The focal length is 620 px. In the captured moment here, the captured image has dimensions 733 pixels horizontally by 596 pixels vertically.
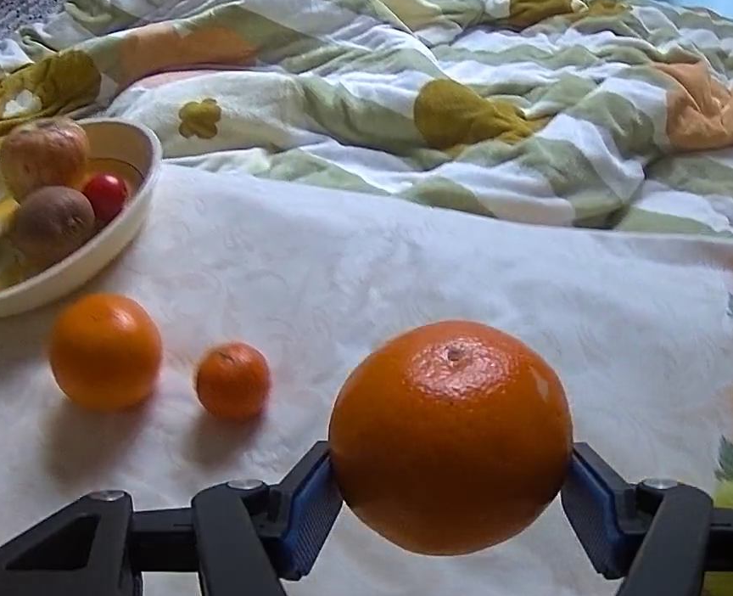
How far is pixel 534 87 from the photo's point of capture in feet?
2.684

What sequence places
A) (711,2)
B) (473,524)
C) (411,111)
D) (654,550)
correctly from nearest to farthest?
1. (654,550)
2. (473,524)
3. (411,111)
4. (711,2)

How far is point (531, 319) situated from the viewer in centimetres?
30.4

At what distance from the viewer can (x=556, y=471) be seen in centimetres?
12.0

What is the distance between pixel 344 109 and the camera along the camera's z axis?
770 millimetres

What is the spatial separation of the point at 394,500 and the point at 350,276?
22.6 cm

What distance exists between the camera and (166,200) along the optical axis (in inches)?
16.26

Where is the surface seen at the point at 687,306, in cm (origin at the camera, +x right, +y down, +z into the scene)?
(16.4, 0.4, 29.6)

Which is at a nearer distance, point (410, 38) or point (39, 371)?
point (39, 371)

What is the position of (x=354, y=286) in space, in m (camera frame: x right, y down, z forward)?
(-0.006, -0.006, 0.333)

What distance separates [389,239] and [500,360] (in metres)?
0.233

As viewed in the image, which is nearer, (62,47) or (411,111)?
(411,111)

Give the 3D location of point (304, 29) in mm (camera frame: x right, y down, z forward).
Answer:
(-105, -414, 917)

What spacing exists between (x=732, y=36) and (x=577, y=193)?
65.4 centimetres

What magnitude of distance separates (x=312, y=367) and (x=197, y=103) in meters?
0.623

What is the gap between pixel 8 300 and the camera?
31.9cm

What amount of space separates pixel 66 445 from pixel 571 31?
0.945 metres

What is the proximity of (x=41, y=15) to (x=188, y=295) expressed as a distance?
1.226 m

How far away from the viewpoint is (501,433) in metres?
0.117

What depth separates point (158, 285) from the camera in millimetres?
355

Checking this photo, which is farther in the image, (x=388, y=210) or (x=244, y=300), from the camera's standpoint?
(x=388, y=210)

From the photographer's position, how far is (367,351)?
0.991ft

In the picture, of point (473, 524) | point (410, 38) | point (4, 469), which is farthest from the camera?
point (410, 38)
